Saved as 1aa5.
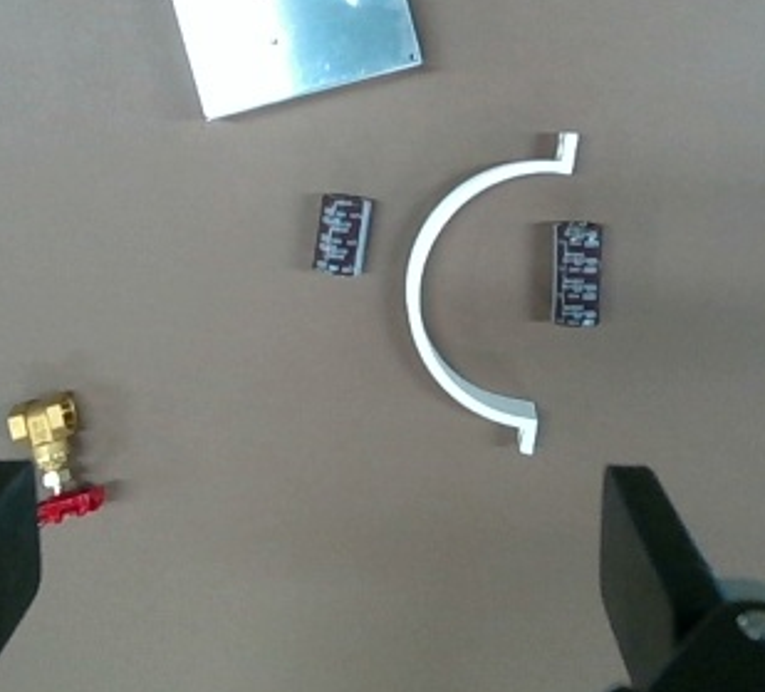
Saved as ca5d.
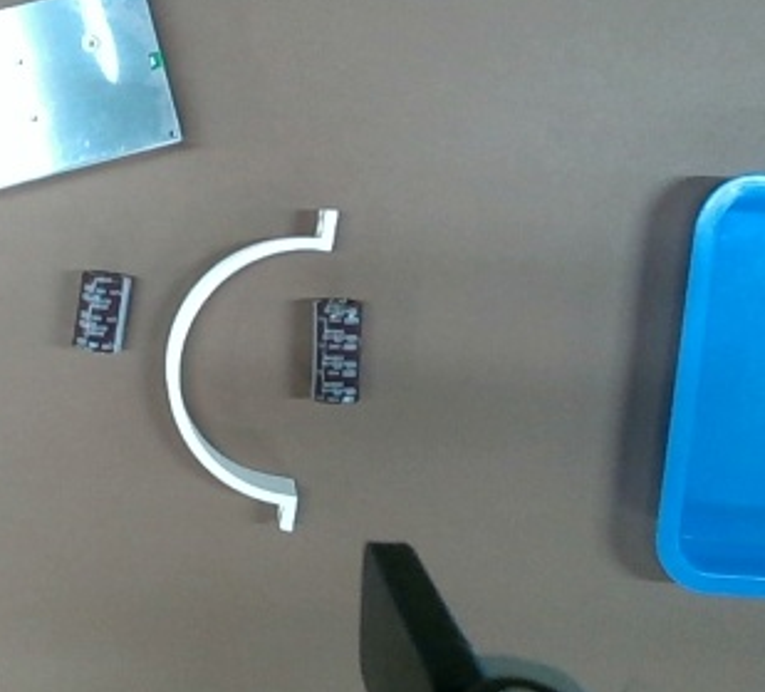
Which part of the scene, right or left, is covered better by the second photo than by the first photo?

Right.

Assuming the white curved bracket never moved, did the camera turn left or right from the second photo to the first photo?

Left.

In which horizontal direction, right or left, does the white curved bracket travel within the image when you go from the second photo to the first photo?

Right.

